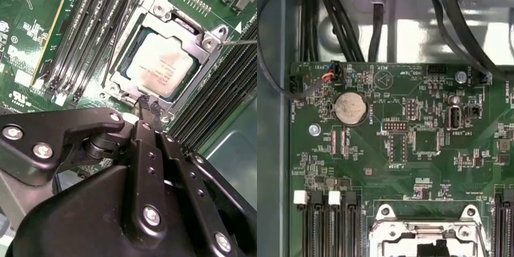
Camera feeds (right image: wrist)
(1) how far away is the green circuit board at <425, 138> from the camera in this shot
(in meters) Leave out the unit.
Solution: 0.194
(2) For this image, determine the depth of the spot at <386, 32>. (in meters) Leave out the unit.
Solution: 0.212
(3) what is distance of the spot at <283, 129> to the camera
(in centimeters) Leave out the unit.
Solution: 19.4
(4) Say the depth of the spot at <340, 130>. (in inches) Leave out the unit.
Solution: 7.8
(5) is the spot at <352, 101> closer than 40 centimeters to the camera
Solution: yes
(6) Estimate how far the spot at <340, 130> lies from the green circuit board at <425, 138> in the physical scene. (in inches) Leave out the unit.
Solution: 2.2
